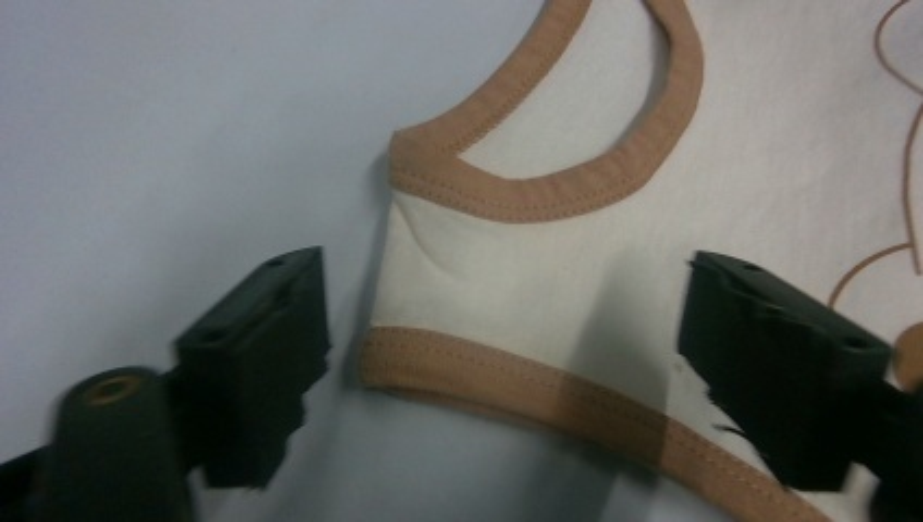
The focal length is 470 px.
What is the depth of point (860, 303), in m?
0.112
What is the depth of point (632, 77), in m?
0.139
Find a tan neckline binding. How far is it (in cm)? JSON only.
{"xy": [562, 194], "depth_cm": 12.0}
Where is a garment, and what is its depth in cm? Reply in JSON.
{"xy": [540, 249], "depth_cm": 11.7}
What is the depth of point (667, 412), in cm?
10.5
